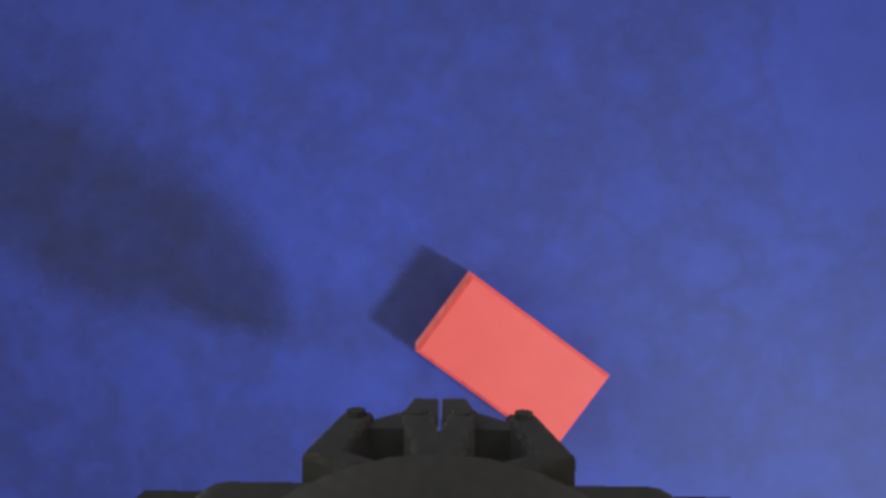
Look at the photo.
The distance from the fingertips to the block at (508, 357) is 49 millimetres.
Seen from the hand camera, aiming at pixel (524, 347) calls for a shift up.
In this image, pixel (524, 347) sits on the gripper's right.
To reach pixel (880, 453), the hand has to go right.
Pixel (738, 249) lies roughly 140 millimetres from the fingertips.
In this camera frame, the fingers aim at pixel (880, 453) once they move down.
